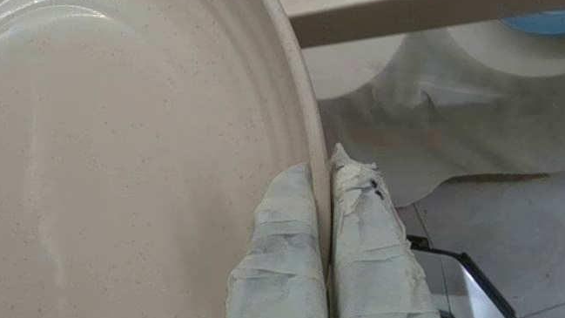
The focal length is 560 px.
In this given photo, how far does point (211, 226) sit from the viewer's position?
0.567 ft

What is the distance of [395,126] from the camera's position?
0.768 m

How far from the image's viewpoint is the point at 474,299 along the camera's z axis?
0.840m

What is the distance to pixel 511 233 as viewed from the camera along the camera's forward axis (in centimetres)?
107.7

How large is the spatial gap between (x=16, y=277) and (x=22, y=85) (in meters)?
0.068

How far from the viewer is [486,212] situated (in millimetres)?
1103

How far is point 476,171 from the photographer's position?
0.880 m

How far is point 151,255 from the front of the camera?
18.3 cm

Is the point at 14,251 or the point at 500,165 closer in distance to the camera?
the point at 14,251

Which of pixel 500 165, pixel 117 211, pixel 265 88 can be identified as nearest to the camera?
pixel 265 88

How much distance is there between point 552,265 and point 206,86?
1.038 metres

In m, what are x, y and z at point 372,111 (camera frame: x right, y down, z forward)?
(0.117, -0.059, 0.747)

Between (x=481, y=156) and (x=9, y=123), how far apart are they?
740 millimetres

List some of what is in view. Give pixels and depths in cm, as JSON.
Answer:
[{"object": "plate", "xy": [47, 188], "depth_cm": 19.5}]

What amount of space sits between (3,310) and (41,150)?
2.37 inches

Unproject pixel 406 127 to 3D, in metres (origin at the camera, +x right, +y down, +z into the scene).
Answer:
(0.166, -0.040, 0.764)

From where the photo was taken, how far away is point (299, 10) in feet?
0.965

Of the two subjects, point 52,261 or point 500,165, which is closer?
point 52,261
